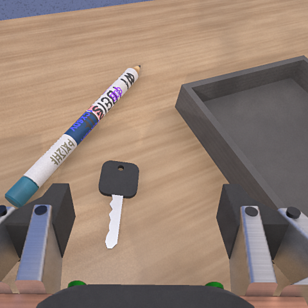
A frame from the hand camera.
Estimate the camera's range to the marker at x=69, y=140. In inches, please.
6.5 inches
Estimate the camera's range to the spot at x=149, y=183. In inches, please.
6.7 inches
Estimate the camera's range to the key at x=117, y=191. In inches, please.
6.2 inches
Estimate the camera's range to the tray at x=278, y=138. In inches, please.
8.1 inches
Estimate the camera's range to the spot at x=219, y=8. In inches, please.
12.6 inches
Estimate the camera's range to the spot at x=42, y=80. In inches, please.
8.1 inches
